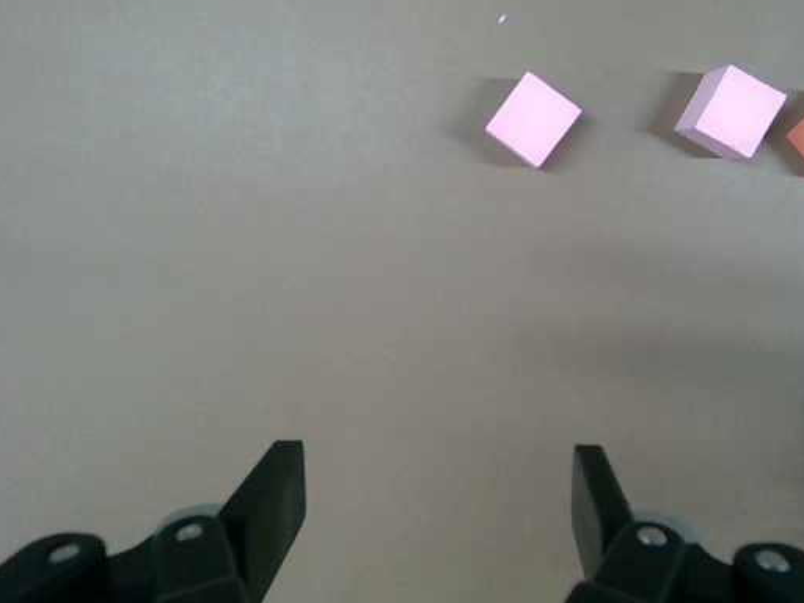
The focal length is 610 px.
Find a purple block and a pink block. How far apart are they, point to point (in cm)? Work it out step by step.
Purple block: pixel (730, 110), depth ≈ 54.2 cm
Pink block: pixel (536, 116), depth ≈ 54.0 cm
Gap across the image ≈ 17.5 cm
Depth gap = 54.2 − 54.0 = 0.2 cm
Total distance = √(gap across the image² + depth gap²) = √(17.5² + 0.2²) = 17.5 cm
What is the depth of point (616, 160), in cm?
60.7
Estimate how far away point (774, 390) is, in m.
0.646
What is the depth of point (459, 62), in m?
0.591
